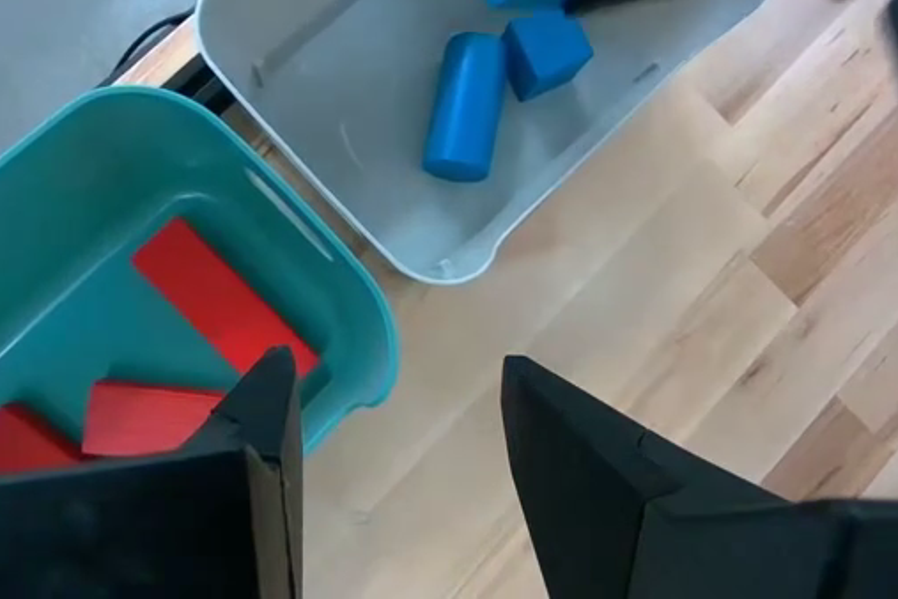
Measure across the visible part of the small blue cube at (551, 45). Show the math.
Real size ≈ 3.6 cm
Edge pixels: (507, 66), (582, 32)
Size in the image = √((582 − 507)² + (66 − 32)²) = 82 px
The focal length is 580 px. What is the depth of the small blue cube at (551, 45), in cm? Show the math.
Depth = focal length × real size / size in the image = 580 × 3.6 / 82 = 25.5 cm
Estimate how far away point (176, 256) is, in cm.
25.2
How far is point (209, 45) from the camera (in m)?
0.203
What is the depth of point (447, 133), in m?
0.256
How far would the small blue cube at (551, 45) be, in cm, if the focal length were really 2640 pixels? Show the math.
Depth = focal length × real size / size in the image = 2640 × 3.6 / 82 = 115.9 cm
